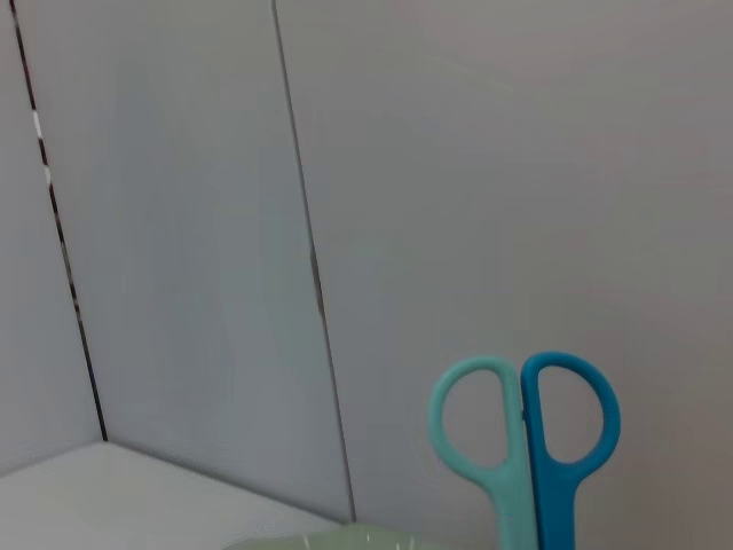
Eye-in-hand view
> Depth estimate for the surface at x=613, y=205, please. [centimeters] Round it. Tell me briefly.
Roughly 32 centimeters from the viewpoint.
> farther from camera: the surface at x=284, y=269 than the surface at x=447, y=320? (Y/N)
Y
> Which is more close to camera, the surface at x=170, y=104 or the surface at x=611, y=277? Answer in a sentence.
The closer one is the surface at x=611, y=277.
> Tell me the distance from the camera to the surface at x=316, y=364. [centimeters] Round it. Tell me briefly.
50 centimeters or so.
